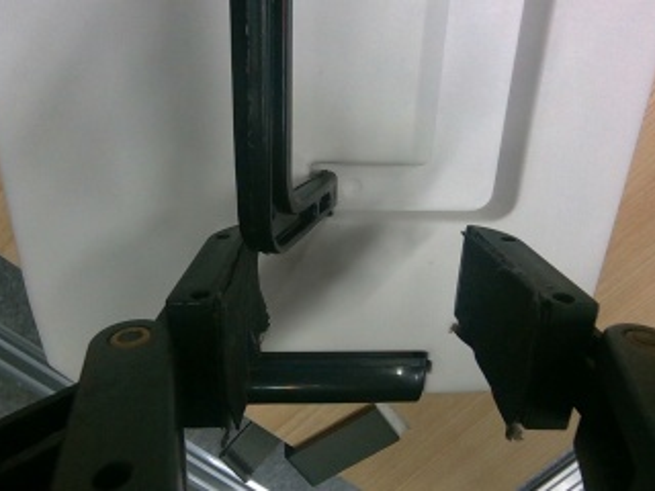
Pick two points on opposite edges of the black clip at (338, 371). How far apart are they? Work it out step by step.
True size ~ 1.7 cm
Opposite edges: (338, 352), (338, 402)
Size in pixels = 402 - 352 = 50 px
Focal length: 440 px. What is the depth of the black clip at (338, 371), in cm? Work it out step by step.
Depth = focal length * true size / size in pixels = 440 * 1.7 / 50 = 15.0 cm
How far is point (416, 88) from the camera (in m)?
0.122
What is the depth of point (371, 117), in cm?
12.4
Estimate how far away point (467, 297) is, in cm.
9.8
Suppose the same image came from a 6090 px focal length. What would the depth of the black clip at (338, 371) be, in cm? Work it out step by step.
Depth = focal length * true size / size in pixels = 6090 * 1.7 / 50 = 207.1 cm
